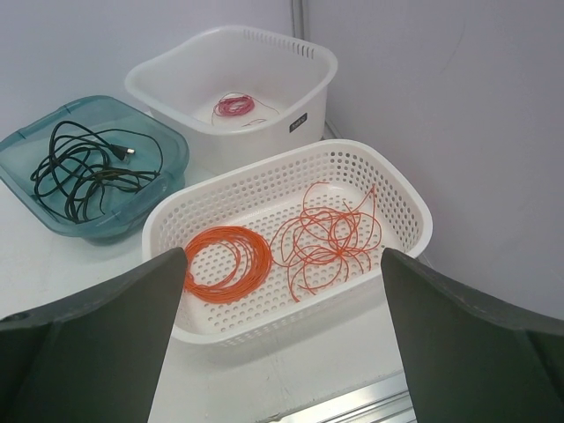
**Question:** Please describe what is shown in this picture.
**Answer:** The picture shows two dark gripper fingers in front of a white perforated basket, a white bin and a teal container, each holding wires or cables, on a pale surface.

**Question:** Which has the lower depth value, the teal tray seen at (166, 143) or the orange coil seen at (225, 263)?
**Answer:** The orange coil.

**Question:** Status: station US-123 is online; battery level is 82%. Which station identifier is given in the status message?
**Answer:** The station identifier is US-123.

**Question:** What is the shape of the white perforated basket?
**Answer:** The basket is roughly rectangular with rounded corners.

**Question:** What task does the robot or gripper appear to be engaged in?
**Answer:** The task appears to be sorting or picking up wires and cables.

